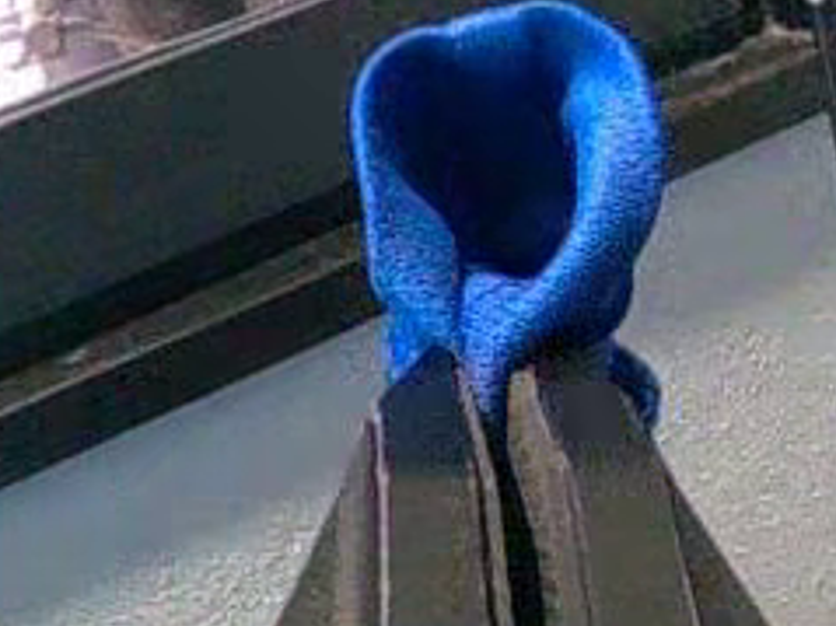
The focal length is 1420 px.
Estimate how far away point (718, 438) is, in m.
0.60
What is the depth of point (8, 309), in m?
0.51
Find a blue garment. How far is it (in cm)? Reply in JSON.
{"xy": [512, 194], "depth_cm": 11.9}
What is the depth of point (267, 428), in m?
0.53
